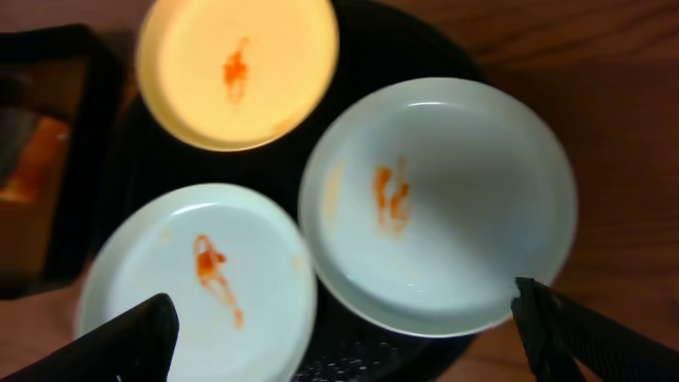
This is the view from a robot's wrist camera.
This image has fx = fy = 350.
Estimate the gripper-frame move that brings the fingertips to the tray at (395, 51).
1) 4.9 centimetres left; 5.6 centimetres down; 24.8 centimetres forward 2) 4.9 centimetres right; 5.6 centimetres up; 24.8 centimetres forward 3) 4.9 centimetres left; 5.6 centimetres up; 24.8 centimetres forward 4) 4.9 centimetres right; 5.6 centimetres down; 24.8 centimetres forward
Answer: 2)
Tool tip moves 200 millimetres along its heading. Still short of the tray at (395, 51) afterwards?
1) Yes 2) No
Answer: 1)
